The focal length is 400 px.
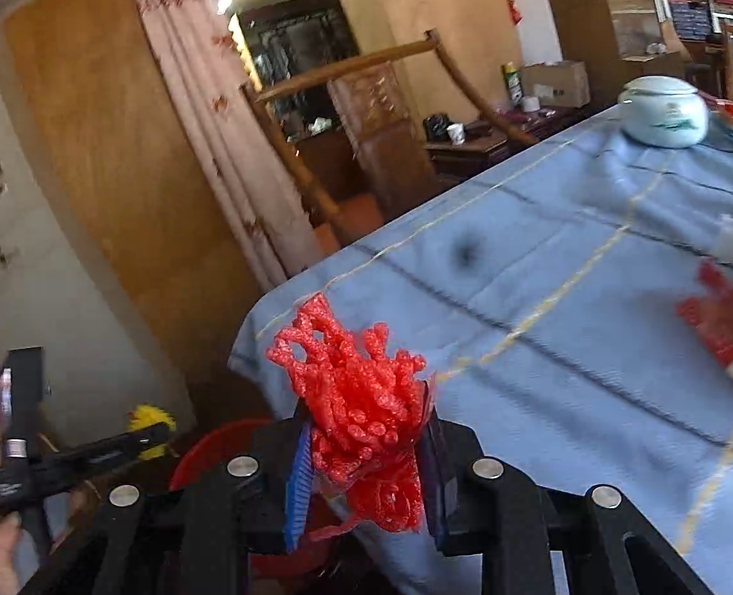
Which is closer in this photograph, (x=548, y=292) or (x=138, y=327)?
(x=548, y=292)

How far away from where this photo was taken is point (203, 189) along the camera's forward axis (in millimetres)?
1478

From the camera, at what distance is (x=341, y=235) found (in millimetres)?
687

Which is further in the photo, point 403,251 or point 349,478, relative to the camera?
point 403,251

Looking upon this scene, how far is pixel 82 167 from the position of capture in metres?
1.170

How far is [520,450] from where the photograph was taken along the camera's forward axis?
173 millimetres

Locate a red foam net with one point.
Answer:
[359, 409]

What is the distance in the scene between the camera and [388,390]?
0.102m

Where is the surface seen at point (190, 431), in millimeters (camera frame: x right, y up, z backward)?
(-680, -518, -1362)

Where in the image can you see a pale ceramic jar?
(665, 113)

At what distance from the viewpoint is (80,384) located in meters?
1.071

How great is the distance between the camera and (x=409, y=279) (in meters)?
0.329

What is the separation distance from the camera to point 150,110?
1.243 meters

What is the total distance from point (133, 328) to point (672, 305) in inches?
58.90

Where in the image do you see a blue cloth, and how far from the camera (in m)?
[558, 319], 0.246 m

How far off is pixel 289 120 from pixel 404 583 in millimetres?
3820

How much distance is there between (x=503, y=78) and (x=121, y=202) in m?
2.235

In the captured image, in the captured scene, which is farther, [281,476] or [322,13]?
[322,13]

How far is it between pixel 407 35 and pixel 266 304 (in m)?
1.931

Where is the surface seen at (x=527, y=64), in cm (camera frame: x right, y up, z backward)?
(107.3, 155.6, -215.3)
